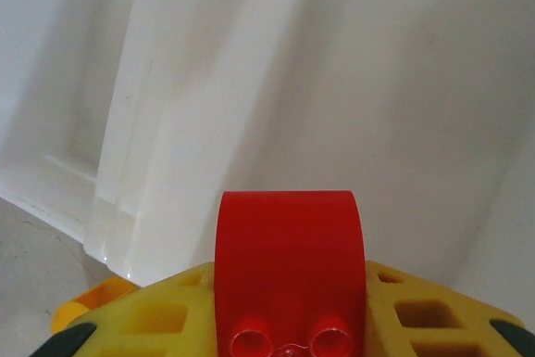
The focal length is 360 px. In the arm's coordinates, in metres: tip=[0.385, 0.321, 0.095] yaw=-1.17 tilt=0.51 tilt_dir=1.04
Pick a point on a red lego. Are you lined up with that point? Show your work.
Red lego: pixel (287, 256)
Spot straight below the gripper: (290, 283)
Offset right in the picture ≈ 0.005 m
Offset up in the picture ≈ 0.013 m
Picture right, in the arm's axes = (cos(yaw), sin(yaw)) = (cos(-1.17), sin(-1.17)) = (0.390, -0.921)
Picture up, in the arm's axes = (-sin(yaw), cos(yaw)) = (0.921, 0.390)
Move = offset right × picture right + offset up × picture up = 0.005 × (0.390, -0.921) + 0.013 × (0.921, 0.390) = (0.014, 0.000) m
New position = tip + move = (0.385, 0.321) + (0.014, 0.000) = (0.399, 0.321) m
Distance to move = √(0.014² + 0.000²) = 0.014 m
Lined up (within 0.02 m)? 0.014 < 0.02, so yes
